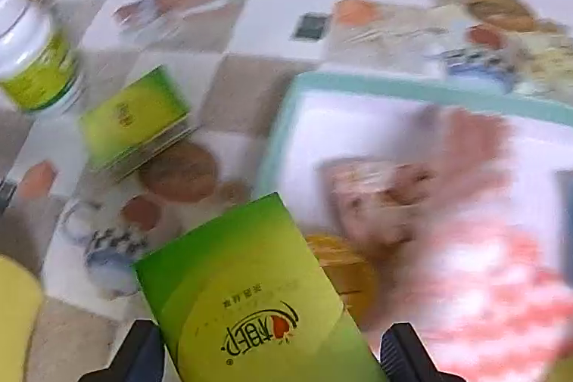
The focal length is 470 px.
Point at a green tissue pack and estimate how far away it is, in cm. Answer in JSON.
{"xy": [259, 340], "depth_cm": 11.1}
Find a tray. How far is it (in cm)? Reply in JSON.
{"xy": [281, 120], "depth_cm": 23.5}
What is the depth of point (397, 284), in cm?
17.4
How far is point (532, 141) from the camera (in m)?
0.231
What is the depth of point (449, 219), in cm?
15.6
